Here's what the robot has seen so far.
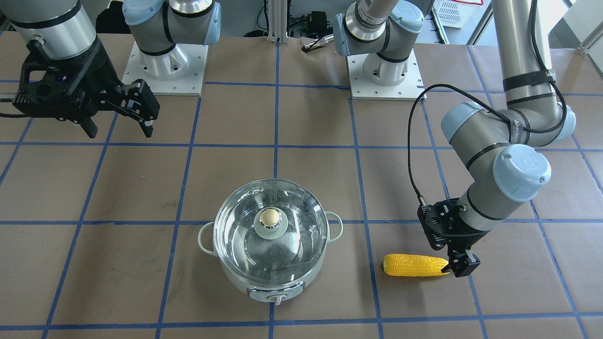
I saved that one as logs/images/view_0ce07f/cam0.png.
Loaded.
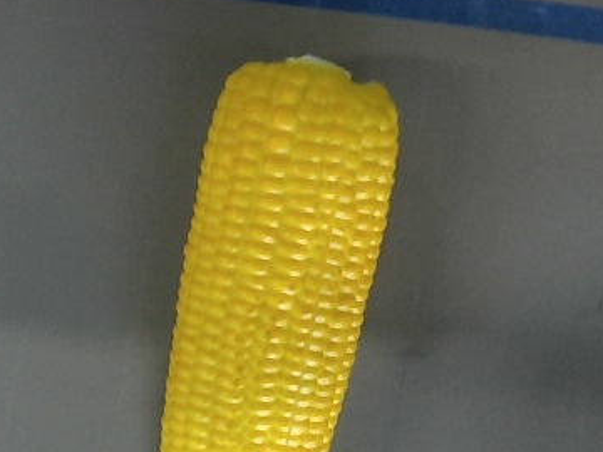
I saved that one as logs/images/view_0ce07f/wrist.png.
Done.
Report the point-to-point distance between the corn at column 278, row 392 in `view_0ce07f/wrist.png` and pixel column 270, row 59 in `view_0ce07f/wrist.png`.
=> 9.9 centimeters
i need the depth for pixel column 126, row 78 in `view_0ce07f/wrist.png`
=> 23.2 centimeters
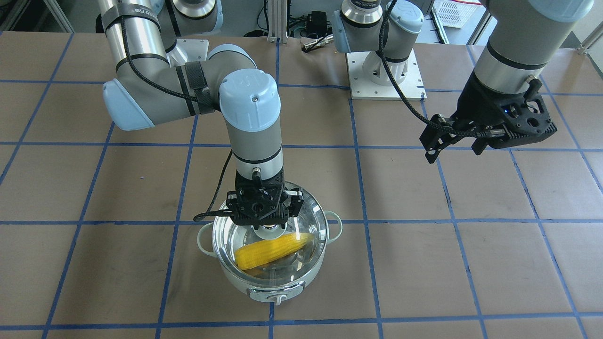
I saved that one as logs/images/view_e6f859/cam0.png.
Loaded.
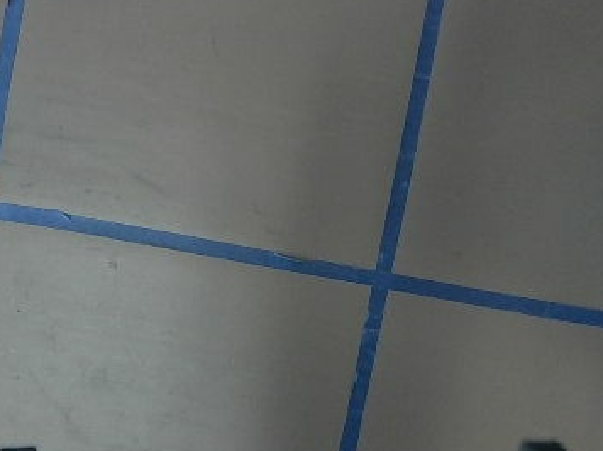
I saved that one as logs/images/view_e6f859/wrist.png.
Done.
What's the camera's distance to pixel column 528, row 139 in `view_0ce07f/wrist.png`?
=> 23.3 centimeters
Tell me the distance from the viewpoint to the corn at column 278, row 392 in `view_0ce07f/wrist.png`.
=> 19.6 centimeters
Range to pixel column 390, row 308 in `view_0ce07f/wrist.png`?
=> 23.6 centimeters
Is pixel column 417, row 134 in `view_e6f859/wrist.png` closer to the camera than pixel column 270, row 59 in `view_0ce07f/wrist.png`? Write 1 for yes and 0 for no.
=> 0
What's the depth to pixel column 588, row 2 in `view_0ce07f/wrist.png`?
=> 23.0 centimeters
